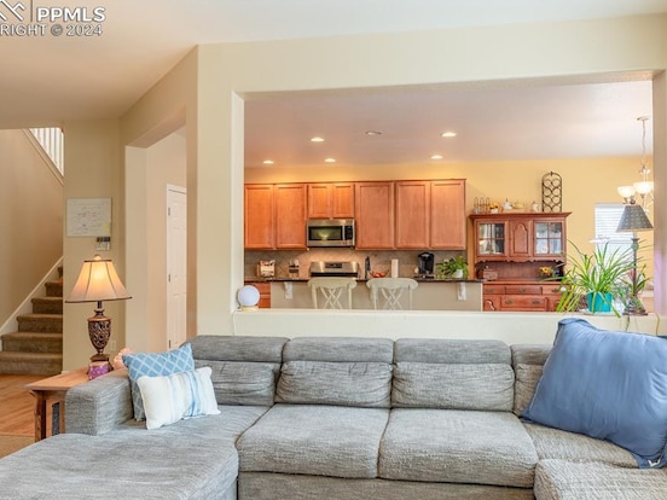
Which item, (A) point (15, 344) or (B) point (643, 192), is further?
(A) point (15, 344)

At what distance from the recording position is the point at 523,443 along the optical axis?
7.08 feet

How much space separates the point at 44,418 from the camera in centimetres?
293

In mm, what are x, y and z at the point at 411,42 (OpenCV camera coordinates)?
(499, -1326, 3182)

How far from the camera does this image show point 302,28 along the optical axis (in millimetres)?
3145

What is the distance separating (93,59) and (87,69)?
23 centimetres

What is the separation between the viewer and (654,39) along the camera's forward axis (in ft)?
9.59

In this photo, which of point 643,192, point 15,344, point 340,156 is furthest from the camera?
point 340,156

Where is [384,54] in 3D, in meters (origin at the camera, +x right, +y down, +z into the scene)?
(0.33, -1.26, 3.21)

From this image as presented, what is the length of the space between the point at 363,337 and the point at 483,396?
850 mm

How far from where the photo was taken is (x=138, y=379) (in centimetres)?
251

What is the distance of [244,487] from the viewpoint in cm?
225

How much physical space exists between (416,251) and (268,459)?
5.59m

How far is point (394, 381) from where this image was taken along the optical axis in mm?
2786

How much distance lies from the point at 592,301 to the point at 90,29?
11.7 ft

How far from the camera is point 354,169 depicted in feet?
24.8

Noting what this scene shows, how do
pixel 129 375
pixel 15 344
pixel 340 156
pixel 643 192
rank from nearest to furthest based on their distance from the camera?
pixel 129 375 < pixel 643 192 < pixel 15 344 < pixel 340 156

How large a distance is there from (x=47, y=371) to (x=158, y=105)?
3290mm

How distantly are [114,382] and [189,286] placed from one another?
1.02 meters

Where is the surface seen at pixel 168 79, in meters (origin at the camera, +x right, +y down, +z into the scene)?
(-1.28, -1.33, 3.89)

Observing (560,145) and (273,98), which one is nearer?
(273,98)

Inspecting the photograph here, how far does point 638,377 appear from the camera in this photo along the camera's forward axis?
7.14 feet

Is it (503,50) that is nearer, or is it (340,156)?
(503,50)
